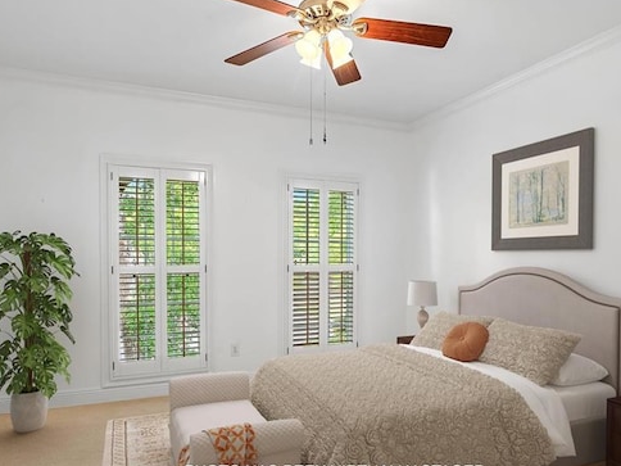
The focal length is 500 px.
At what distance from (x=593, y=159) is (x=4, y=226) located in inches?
181

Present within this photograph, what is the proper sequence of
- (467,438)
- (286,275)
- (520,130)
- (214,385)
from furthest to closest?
(286,275) → (520,130) → (214,385) → (467,438)

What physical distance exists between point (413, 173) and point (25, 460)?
439cm

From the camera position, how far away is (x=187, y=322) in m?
4.80

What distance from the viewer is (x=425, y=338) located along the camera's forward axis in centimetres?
399

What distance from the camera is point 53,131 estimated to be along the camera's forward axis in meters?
4.40

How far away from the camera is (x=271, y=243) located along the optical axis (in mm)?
5128

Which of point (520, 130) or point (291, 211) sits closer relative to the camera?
point (520, 130)

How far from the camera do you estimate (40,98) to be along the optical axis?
4.36 metres

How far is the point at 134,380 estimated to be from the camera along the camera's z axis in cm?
461

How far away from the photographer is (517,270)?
3.97 meters

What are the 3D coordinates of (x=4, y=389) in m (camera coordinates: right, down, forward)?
(-2.51, 1.29, 4.28)

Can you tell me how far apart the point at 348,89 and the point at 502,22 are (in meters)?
1.65

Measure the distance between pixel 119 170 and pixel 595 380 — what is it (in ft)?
13.4

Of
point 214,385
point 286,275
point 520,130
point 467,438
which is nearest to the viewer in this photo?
point 467,438

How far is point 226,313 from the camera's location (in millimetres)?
4946

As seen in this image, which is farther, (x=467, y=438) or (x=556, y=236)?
(x=556, y=236)

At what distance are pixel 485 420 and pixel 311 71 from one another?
2.96 m

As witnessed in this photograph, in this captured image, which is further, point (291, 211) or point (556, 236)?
point (291, 211)

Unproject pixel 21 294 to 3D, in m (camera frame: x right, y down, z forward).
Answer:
(-2.06, 0.44, 3.71)

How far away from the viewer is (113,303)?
453 centimetres

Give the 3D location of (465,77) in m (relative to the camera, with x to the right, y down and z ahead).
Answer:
(1.32, -1.32, 4.21)

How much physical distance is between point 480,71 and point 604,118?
1065 mm
